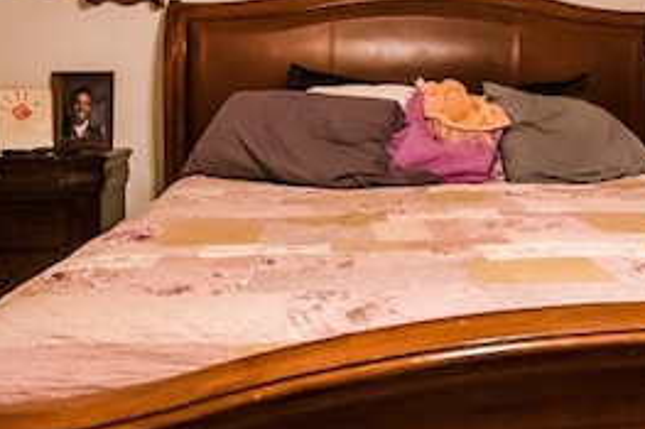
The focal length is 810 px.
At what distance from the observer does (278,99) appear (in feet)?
8.70

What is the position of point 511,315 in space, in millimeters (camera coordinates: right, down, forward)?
(212, 111, 896)

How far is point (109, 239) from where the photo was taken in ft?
5.41

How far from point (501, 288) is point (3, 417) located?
2.03ft

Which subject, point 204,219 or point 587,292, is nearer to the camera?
point 587,292

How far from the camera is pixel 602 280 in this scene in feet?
3.69

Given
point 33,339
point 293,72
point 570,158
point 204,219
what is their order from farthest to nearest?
1. point 293,72
2. point 570,158
3. point 204,219
4. point 33,339

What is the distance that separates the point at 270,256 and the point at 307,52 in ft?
5.94

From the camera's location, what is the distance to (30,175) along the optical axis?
9.31 ft

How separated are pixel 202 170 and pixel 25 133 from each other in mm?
890

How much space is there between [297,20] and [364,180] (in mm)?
974

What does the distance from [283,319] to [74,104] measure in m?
2.39

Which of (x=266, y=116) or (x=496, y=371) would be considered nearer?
(x=496, y=371)

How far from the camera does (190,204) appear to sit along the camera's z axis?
2076 mm

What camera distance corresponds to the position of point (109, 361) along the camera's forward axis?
3.18 ft

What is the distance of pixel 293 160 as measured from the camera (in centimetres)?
245

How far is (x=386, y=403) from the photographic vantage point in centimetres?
88

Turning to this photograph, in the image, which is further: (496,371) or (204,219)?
(204,219)

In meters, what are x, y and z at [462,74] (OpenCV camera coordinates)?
(0.55, -0.55, 3.08)

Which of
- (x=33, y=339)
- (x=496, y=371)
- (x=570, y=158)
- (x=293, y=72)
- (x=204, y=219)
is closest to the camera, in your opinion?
(x=496, y=371)

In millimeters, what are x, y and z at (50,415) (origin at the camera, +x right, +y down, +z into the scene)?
(-257, 190, 825)

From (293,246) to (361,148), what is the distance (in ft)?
3.27

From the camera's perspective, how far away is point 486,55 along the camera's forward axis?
10.1ft
